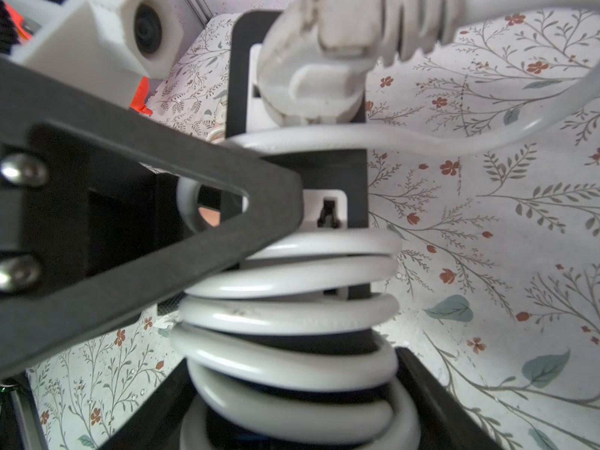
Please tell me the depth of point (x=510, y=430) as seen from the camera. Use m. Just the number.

0.167

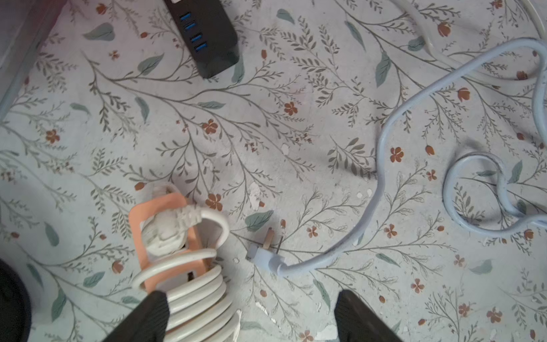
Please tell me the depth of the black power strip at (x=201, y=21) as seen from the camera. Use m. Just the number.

0.210

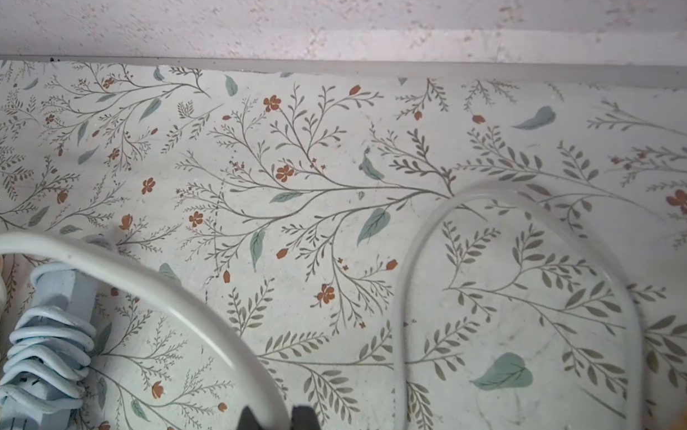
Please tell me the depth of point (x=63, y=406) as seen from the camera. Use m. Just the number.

0.248

